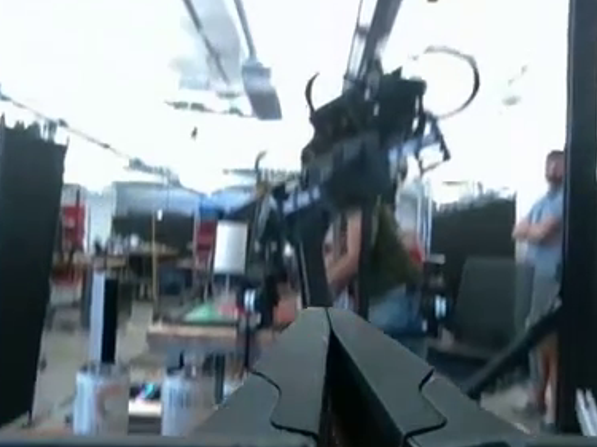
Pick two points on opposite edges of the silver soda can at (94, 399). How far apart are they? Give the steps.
Actual size ~ 5.3 cm
Opposite edges: (75, 399), (128, 399)
Apparent size = 128 - 75 = 53 px
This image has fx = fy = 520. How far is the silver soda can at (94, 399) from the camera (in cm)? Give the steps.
Depth = focal length * actual size / apparent size = 520 * 5.3 / 53 = 52.0 cm
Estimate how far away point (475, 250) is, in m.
3.777
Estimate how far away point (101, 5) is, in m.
3.916
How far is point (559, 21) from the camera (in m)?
3.686
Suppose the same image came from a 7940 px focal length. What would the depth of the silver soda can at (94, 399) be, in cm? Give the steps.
Depth = focal length * actual size / apparent size = 7940 * 5.3 / 53 = 794.0 cm
